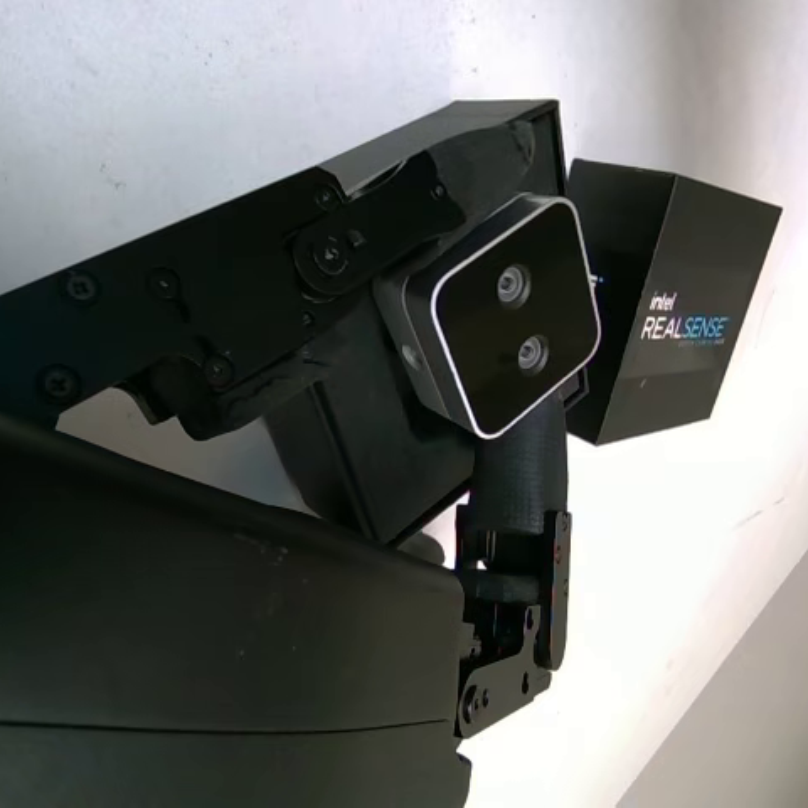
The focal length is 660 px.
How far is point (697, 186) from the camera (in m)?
0.22
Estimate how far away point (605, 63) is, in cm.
22.5
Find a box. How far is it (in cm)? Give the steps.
Position in the image: (677, 244)
Edge pixels: (636, 434), (678, 175)
Size in pixels = √((678 − 636)² + (434 − 175)²) = 262 px
Real size ≈ 9.6 cm
Distance from the camera = focal length × real size ÷ size in pixels = 660 × 9.6 ÷ 262 = 24.2 cm
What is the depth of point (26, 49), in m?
0.12
